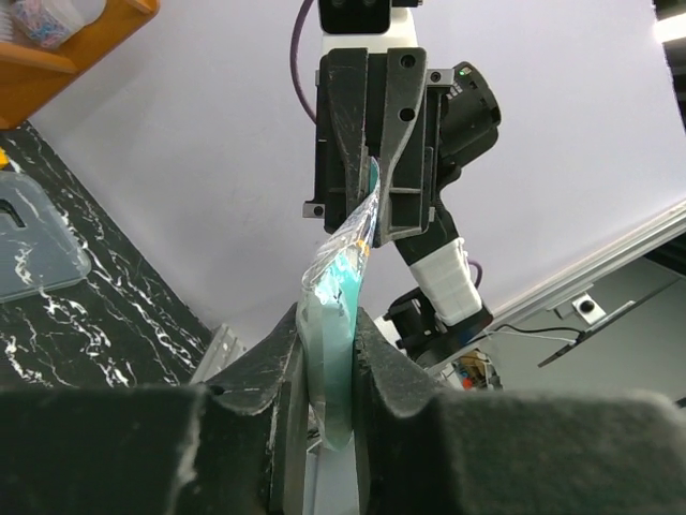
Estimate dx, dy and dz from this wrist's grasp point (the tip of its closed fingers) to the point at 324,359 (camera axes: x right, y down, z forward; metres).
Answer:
(-0.001, 0.006, -0.043)

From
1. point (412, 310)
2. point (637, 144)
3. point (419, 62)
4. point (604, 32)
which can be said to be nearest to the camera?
point (419, 62)

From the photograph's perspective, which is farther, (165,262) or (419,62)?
(165,262)

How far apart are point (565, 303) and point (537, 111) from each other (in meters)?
0.37

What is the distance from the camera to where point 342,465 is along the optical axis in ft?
2.75

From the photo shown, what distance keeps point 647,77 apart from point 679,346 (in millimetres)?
2878

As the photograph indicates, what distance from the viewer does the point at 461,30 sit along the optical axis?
0.67 meters

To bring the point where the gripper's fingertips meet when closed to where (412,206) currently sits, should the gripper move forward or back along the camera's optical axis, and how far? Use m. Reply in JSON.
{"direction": "forward", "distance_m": 0.086}

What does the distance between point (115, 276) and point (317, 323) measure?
0.65 meters

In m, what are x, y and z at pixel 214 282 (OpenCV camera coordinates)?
(-0.236, 0.044, 0.825)

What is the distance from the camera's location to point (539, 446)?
0.03 metres

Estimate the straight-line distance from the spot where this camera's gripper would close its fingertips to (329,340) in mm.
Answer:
45

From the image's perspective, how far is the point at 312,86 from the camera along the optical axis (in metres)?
0.71

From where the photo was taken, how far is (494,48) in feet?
2.23

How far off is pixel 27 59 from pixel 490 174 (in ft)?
2.28

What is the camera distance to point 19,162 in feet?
2.00

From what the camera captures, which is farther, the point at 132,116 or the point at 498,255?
the point at 498,255

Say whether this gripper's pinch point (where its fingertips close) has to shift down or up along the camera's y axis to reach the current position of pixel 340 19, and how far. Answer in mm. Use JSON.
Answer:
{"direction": "up", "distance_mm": 159}

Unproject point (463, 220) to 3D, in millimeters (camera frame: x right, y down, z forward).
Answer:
(237, -74, 776)

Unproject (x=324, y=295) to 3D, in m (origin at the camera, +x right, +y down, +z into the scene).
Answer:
(-0.003, 0.008, 0.101)

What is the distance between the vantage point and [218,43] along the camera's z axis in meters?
0.69

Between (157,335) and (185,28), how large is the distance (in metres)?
0.50

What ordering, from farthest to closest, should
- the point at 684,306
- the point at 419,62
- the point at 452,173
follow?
the point at 684,306, the point at 452,173, the point at 419,62

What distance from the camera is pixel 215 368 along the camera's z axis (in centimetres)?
76.1

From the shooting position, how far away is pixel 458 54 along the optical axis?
2.242ft

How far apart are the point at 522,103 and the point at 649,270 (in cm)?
369.1
